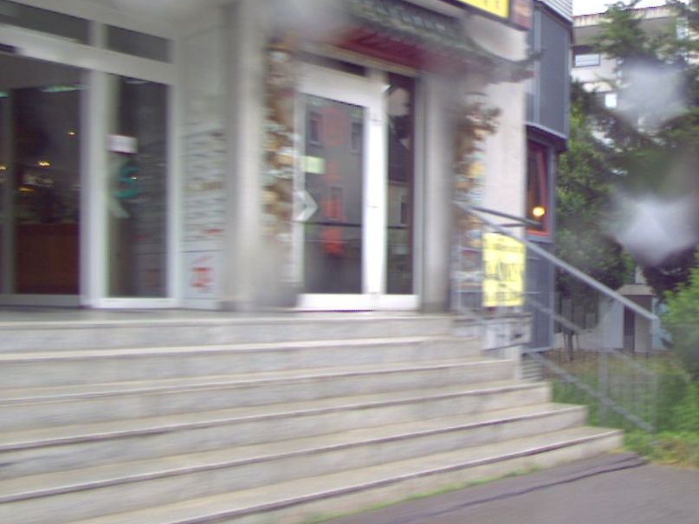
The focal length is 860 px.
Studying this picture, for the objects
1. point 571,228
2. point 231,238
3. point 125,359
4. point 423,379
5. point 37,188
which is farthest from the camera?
point 571,228

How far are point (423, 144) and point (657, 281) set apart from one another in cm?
769

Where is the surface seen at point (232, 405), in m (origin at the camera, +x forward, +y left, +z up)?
(5.48, 0.70, -0.86)

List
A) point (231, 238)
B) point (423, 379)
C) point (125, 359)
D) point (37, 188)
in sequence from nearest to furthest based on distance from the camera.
point (125, 359)
point (423, 379)
point (231, 238)
point (37, 188)

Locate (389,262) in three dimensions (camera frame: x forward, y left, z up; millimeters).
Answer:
(9795, -475, -1)

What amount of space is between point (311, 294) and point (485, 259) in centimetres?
178

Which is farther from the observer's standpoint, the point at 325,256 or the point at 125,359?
the point at 325,256

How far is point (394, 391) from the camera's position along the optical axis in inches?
248

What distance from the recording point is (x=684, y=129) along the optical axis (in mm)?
12652

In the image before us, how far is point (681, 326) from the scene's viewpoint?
27.7ft

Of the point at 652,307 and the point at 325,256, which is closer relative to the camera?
the point at 652,307

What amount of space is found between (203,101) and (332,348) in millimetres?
3367

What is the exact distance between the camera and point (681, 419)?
26.9 ft

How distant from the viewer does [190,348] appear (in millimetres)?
5723

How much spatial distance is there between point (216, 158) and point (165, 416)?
3.81 meters

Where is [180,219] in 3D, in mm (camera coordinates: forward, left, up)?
(9077, 1656, 397)

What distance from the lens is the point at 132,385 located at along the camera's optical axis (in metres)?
5.15

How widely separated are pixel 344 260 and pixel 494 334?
11.8 feet

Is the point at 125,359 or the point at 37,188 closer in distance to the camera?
the point at 125,359

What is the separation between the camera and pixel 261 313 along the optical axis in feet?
21.5

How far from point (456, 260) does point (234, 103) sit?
2915 millimetres

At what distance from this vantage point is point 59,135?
34.2 feet

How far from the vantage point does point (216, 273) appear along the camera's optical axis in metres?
8.53
